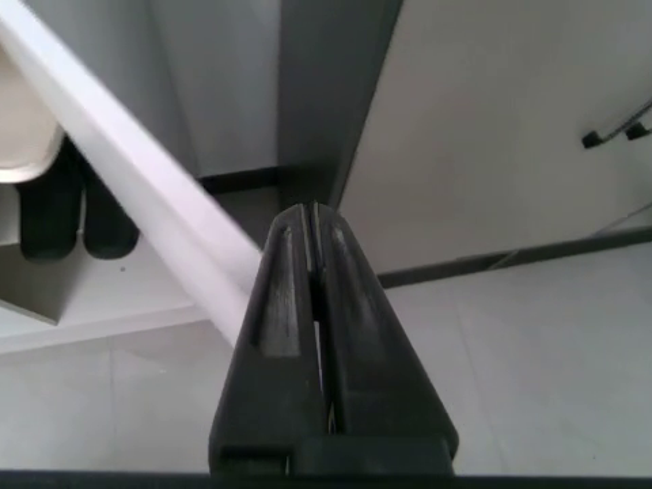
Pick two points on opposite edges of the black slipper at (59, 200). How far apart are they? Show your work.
Real span ≈ 8.0 cm
Edges: (21, 204), (80, 198)
Apparent span = √((80 - 21)² + (204 - 198)²) = 59 px
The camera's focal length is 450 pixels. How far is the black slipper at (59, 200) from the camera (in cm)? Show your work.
Depth = focal length · real span / apparent span = 450 · 8.0 / 59 = 61.0 cm
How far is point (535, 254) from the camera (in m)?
0.98
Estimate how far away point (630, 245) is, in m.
1.05
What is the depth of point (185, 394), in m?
0.96
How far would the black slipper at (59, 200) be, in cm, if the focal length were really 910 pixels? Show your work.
Depth = focal length · real span / apparent span = 910 · 8.0 / 59 = 123.4 cm
